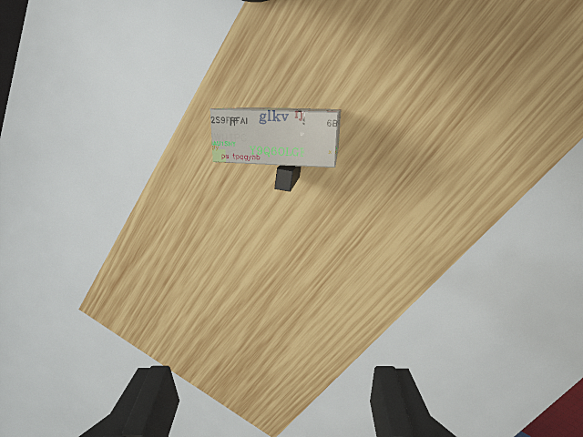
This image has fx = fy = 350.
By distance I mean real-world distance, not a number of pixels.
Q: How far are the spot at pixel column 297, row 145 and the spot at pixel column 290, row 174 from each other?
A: Approx. 53mm
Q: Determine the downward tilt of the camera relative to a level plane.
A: Approx. 70°
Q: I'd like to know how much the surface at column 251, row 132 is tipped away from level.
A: Approx. 0°
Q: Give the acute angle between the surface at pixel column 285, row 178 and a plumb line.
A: Approx. 90°
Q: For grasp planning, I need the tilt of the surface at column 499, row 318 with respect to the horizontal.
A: Approx. 0°
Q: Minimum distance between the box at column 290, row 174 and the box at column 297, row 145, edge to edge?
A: Approx. 10mm
